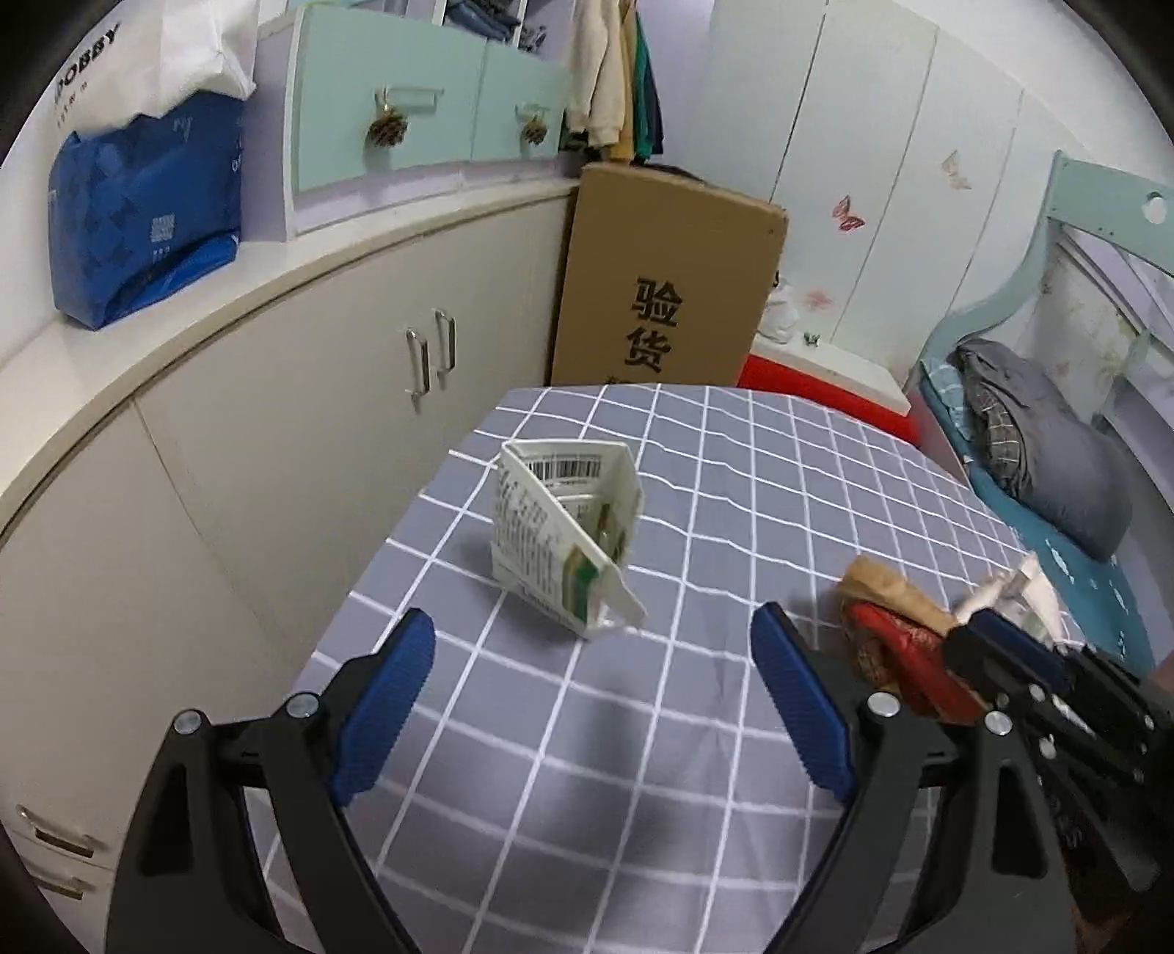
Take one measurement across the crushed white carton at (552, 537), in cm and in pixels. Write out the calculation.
Real span ≈ 5.3 cm
Opposite edges: (492, 537), (632, 537)
Span in pixels = 632 - 492 = 140 px
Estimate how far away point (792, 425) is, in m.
0.339
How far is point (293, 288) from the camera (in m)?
0.304
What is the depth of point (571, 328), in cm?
101.5
